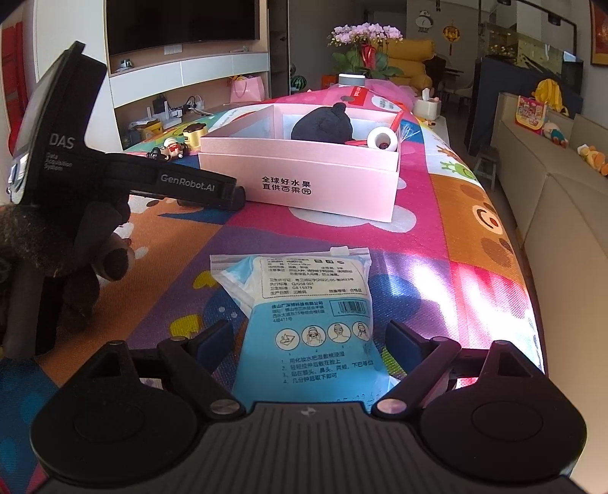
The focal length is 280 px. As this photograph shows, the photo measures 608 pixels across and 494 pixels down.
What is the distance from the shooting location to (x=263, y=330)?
10.8 centimetres

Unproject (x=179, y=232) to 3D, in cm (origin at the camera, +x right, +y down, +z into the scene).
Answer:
(-12.0, -2.1, 24.5)

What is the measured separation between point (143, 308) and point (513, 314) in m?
0.27

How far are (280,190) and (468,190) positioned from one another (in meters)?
0.24

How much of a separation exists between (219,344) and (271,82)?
307.2 centimetres

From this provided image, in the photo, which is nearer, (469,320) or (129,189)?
(129,189)

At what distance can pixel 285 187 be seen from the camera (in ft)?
0.86

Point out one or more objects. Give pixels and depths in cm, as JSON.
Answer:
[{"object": "blue mask packet", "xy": [304, 319], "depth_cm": 11.1}]

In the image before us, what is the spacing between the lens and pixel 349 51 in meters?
1.22

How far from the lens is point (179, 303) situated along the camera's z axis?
6.99 inches

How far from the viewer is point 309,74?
11.288ft

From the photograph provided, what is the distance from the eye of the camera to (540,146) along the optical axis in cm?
102.0

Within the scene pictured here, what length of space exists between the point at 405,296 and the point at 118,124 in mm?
1978

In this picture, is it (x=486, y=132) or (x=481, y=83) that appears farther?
(x=486, y=132)

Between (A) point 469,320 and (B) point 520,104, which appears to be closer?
(A) point 469,320

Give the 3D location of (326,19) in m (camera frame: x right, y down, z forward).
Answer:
(0.281, -3.666, 3.270)

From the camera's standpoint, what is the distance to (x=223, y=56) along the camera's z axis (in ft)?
5.87

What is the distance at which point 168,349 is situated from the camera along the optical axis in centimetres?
8.0
